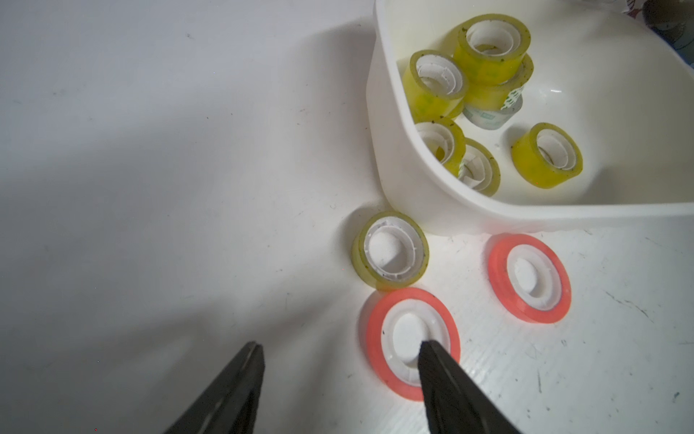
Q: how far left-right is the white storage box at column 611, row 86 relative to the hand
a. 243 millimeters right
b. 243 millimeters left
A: a. 243 millimeters right
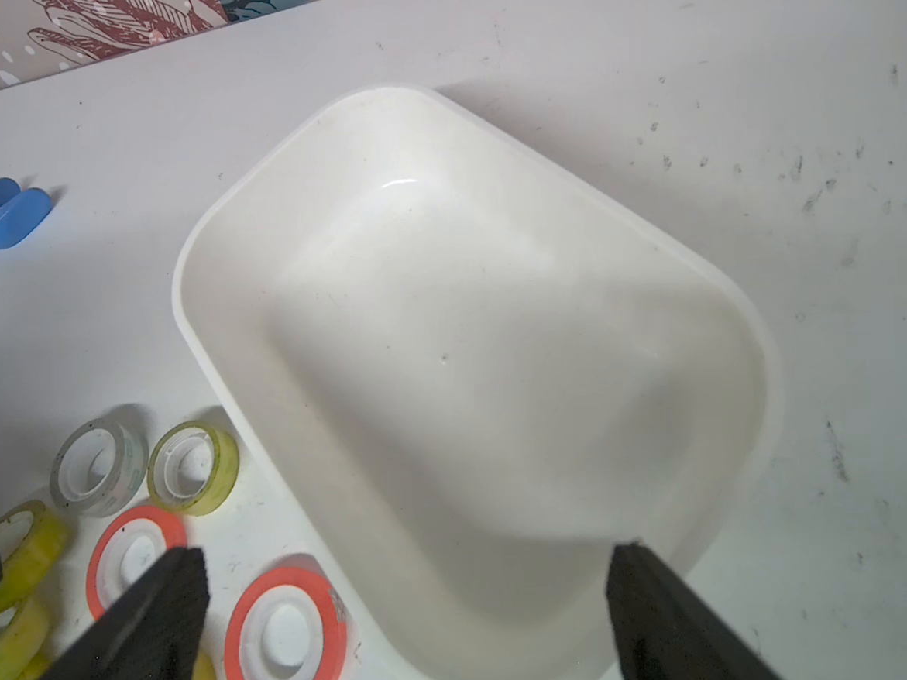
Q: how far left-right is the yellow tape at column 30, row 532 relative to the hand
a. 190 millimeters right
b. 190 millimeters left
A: b. 190 millimeters left
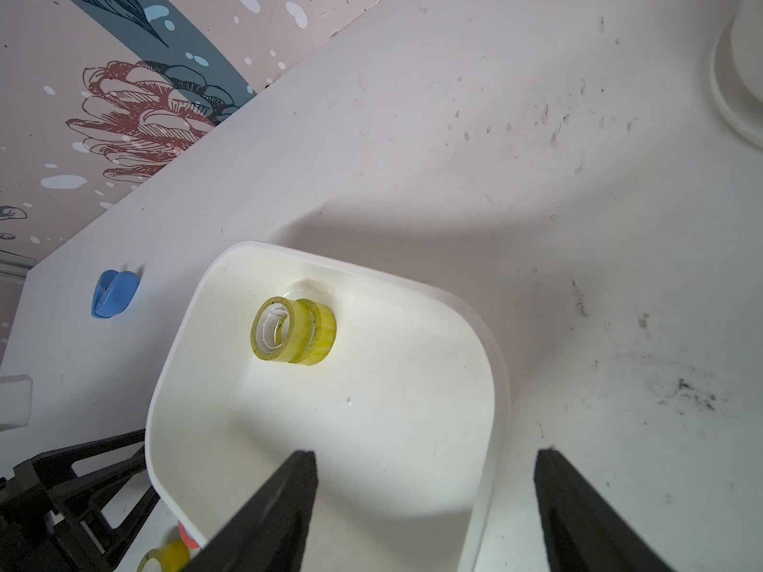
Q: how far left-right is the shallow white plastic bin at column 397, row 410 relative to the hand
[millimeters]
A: 18 millimeters left.
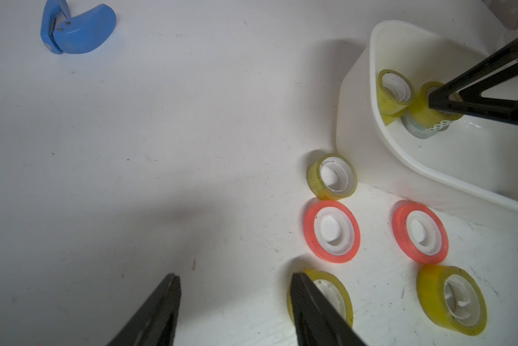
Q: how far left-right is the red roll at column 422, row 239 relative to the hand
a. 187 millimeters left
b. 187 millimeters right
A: b. 187 millimeters right
